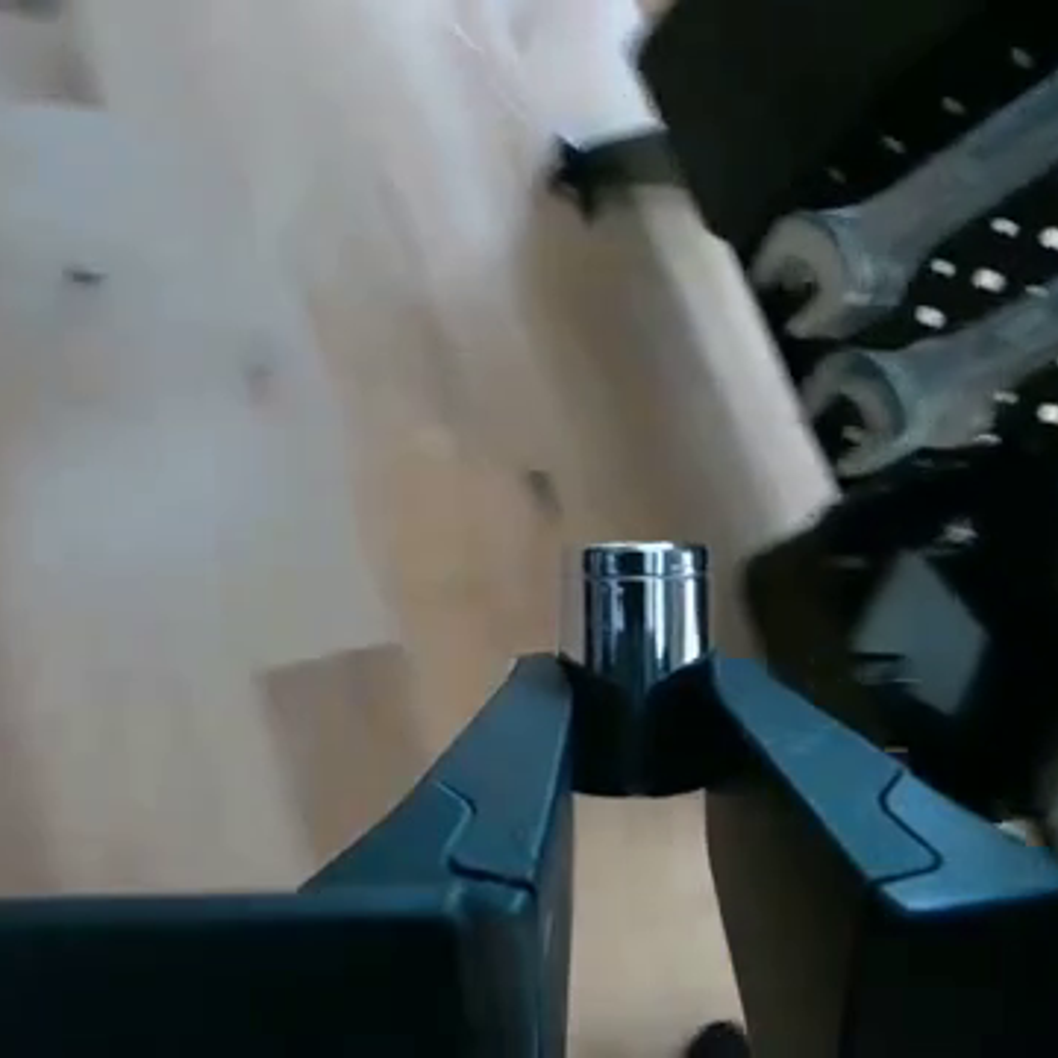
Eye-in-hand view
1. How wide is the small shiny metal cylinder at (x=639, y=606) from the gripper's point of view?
0.015 m.
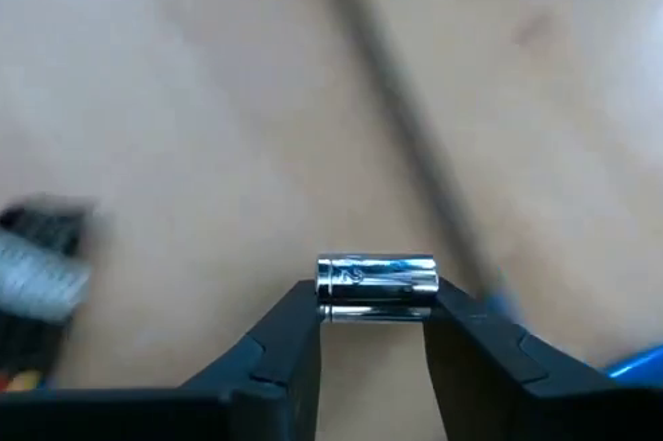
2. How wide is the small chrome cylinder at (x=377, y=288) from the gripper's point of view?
0.015 m.
